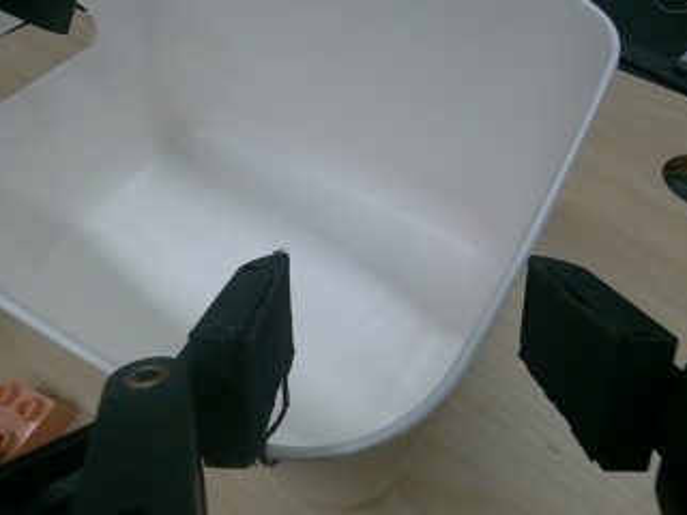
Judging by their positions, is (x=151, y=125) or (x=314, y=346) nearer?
(x=314, y=346)

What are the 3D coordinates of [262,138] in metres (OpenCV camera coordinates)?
(-0.052, -0.077, 0.306)

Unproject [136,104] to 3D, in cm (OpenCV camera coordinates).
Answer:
(-12.7, -9.4, 29.2)

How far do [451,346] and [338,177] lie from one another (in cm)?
12.5

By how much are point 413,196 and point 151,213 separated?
16.3 centimetres

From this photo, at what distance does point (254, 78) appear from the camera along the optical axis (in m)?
0.280

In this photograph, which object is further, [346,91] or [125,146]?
[125,146]

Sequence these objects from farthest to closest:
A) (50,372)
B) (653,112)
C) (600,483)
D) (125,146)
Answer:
(653,112)
(125,146)
(50,372)
(600,483)

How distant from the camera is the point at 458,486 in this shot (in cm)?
20.8

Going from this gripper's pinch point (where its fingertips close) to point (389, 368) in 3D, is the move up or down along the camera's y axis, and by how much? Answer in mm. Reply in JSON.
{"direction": "down", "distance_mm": 50}

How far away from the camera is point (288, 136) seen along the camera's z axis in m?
0.296

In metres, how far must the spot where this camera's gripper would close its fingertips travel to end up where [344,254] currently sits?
0.162

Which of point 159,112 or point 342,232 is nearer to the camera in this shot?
point 342,232

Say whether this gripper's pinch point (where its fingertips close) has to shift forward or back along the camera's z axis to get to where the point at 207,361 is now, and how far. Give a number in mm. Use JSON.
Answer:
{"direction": "back", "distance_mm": 42}

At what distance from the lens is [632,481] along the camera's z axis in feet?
0.669

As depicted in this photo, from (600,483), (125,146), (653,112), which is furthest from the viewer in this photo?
(653,112)

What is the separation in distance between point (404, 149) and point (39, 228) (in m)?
0.211

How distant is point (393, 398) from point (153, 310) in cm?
13.9

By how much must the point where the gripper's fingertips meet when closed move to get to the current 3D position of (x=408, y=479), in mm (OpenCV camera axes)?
(15, 95, 98)

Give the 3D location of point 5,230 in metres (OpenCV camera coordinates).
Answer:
(-0.178, -0.014, 0.253)

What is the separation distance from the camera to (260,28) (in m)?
0.255

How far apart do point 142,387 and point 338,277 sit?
20.3cm

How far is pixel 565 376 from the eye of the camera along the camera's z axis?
80mm

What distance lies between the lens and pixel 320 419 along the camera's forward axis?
224 mm

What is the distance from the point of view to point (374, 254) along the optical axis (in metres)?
0.271

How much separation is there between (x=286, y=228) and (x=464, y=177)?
0.109 metres

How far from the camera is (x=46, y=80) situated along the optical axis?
0.246 metres
